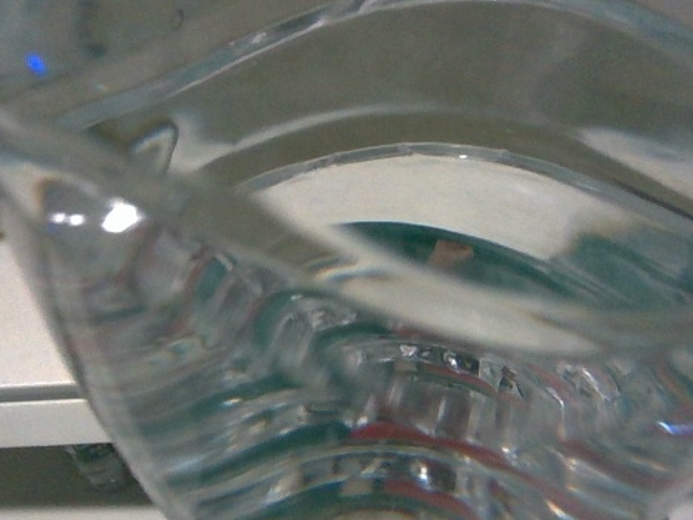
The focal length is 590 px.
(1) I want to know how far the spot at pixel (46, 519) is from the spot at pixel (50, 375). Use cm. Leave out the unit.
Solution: 36.0
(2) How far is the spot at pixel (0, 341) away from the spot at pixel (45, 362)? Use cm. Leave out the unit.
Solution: 4.0
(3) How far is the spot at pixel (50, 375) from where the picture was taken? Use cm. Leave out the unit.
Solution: 28.6
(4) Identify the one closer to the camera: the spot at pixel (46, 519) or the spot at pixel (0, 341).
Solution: spot at pixel (0, 341)
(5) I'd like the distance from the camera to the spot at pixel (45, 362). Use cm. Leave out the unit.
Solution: 29.6
